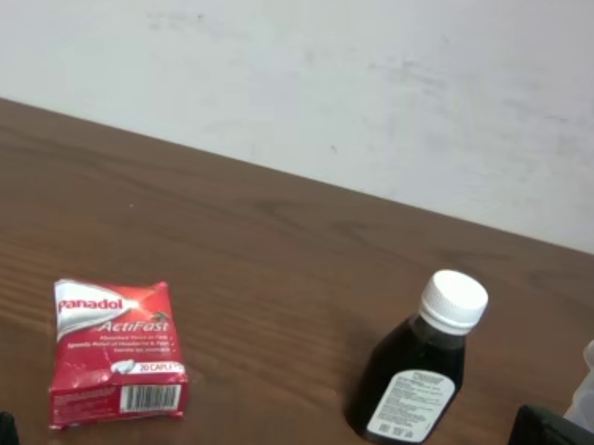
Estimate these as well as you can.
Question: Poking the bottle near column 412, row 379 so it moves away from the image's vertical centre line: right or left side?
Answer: left

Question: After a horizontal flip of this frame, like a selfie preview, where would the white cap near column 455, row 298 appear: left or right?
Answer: left

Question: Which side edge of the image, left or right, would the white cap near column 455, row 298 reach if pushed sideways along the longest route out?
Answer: left

